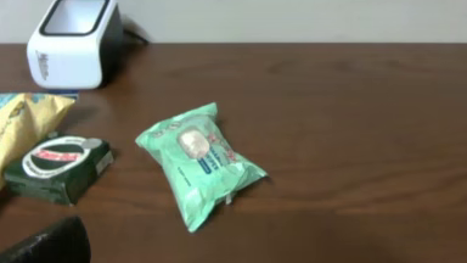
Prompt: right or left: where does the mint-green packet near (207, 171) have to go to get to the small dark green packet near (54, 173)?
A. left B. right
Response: A. left

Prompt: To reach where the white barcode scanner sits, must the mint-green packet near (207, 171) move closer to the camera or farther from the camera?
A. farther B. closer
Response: A. farther

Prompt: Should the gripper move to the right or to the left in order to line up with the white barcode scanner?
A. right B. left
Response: B. left

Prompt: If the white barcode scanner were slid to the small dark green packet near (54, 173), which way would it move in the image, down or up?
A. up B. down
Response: B. down

